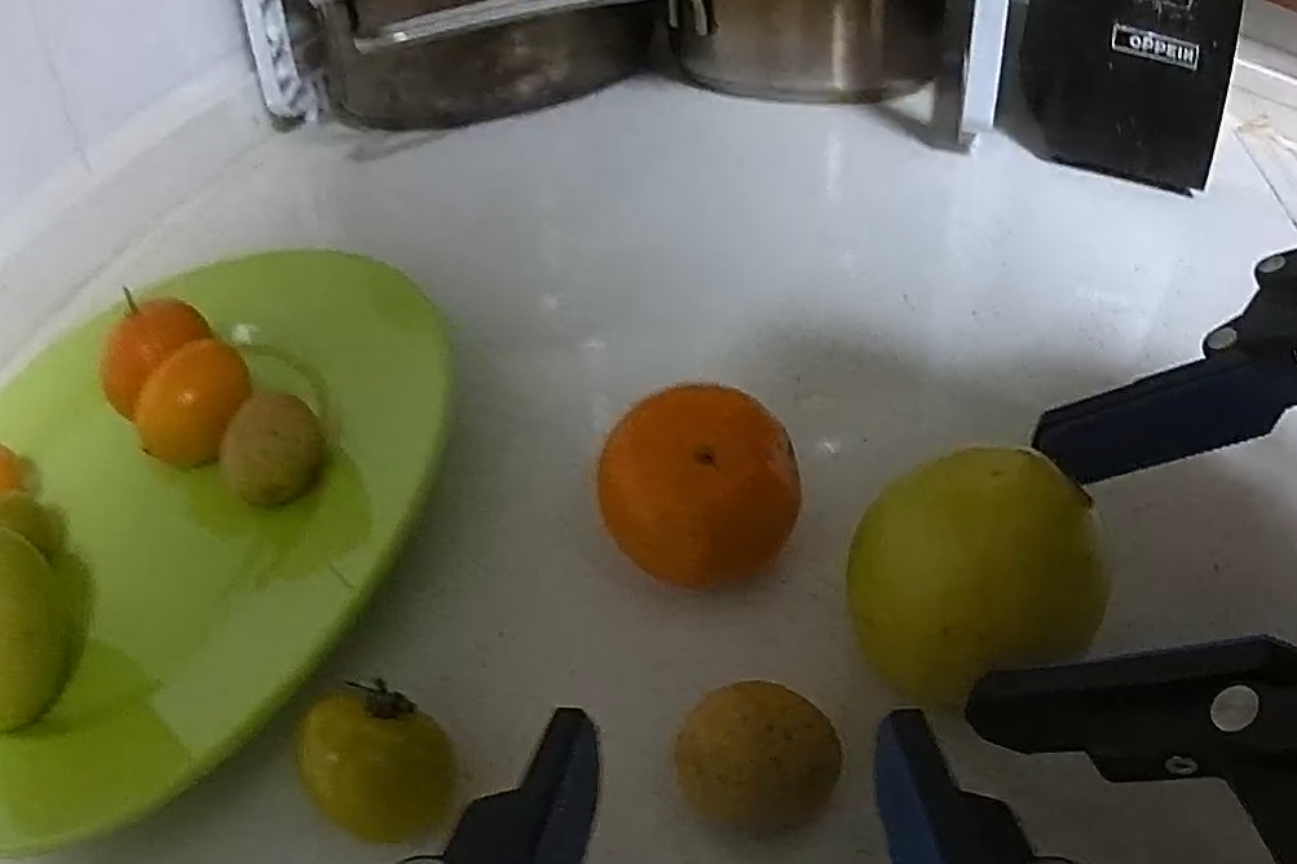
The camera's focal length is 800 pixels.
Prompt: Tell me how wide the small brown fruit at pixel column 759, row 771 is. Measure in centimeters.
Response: 2.8 cm.

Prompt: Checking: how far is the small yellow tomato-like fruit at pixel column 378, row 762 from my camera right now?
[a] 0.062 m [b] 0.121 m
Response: b

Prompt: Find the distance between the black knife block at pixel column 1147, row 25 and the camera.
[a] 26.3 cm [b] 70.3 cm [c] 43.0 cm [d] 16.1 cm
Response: a

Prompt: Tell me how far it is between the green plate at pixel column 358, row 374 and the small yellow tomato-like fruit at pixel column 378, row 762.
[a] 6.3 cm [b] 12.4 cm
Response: b

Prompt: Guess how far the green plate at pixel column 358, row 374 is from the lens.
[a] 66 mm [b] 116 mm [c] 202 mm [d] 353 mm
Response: c

